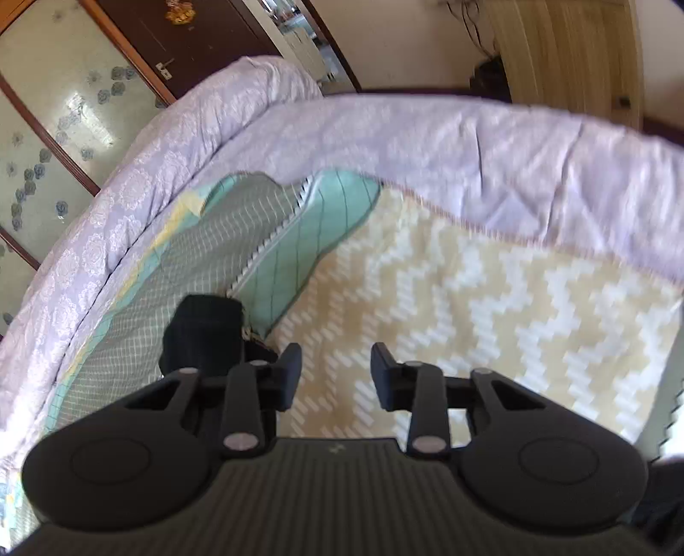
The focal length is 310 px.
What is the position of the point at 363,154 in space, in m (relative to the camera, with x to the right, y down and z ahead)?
(0.029, -0.120, 0.302)

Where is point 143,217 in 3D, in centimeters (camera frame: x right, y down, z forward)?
(-46.0, -13.8, 66.5)

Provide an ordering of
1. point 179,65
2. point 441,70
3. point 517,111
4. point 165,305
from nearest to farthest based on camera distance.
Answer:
point 517,111 → point 165,305 → point 441,70 → point 179,65

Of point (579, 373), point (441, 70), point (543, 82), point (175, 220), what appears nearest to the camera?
point (579, 373)

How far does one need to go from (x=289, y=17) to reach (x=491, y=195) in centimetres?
289.7

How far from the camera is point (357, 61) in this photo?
1.62m

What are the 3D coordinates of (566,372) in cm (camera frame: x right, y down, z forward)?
(10.4, 4.3, 10.9)

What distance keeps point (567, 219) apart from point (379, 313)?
13.0 cm

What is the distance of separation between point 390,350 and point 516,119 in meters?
0.23

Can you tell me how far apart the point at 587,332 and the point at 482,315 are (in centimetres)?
5.7

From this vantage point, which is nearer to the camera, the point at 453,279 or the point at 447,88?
the point at 453,279

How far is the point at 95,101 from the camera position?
4.190 ft

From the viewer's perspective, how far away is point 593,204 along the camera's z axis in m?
0.14

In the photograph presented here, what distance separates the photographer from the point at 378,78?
162.7 centimetres

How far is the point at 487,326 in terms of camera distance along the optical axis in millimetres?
146

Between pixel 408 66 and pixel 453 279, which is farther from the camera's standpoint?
pixel 408 66

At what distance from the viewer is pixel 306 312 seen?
0.722 feet

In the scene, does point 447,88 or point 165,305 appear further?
point 447,88

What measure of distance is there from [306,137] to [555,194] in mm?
317

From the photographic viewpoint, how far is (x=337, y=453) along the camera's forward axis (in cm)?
5.4

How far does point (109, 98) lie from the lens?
1.33m

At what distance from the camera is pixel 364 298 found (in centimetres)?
20.1

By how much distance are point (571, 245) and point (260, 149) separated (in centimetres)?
44.2
